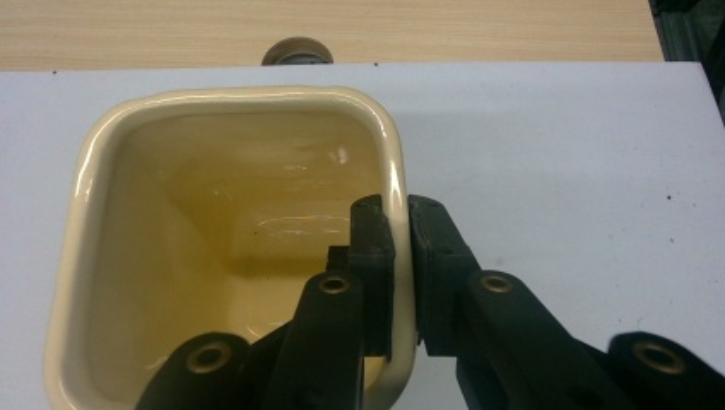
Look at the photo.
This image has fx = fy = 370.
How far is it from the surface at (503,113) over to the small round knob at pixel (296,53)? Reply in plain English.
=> Around 143 mm.
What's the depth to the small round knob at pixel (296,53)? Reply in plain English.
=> 257 mm.
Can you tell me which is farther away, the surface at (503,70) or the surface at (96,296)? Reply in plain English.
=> Looks like the surface at (503,70).
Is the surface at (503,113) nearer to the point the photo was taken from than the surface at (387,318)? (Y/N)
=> N
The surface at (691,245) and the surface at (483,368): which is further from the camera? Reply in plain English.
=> The surface at (691,245) is farther.
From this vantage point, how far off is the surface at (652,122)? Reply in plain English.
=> That's 211 mm.
